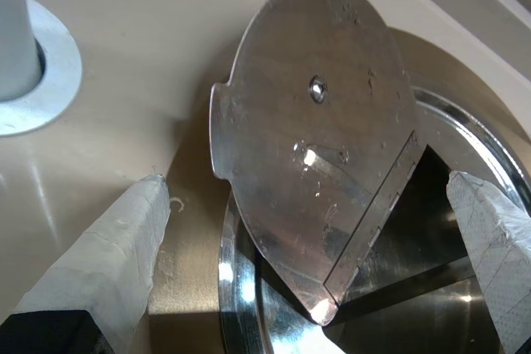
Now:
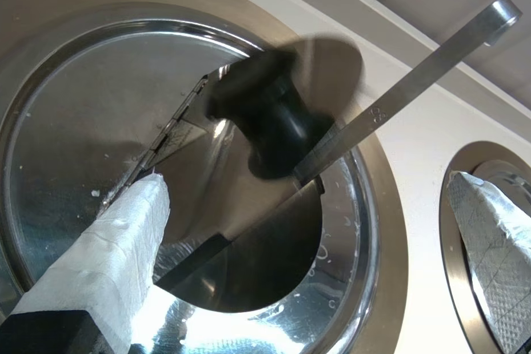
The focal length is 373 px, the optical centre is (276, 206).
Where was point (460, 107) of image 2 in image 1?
out of view
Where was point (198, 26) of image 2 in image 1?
[429, 92]
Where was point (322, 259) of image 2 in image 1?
out of view
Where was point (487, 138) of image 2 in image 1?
out of view
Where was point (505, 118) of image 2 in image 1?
out of view
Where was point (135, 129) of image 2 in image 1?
[372, 201]
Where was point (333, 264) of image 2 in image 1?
out of view
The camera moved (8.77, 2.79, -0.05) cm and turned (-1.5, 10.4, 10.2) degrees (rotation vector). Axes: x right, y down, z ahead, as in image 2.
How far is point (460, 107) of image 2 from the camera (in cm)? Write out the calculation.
Match in image 1: out of view, so can't triangulate
Estimated depth ~ 42.6 cm
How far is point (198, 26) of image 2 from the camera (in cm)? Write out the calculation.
Match in image 1: (429, 92)
Lens distortion: small
Without the rotation = (429, 92) rotated by (1.5, -10.4, -10.2) degrees = (334, 69)
Parallax in x = 334 - 198 = 136 px
Pixels from centre = 334 - 276 = 58 px
Depth = (focal length * move right - pixels from centre * move ahead) / parallax = (373 * 8.77 - 58 * (-0.05)) / 136 = (3271.21 - (-2.9)) / 136 = 3274.11 / 136 = 24.1 cm
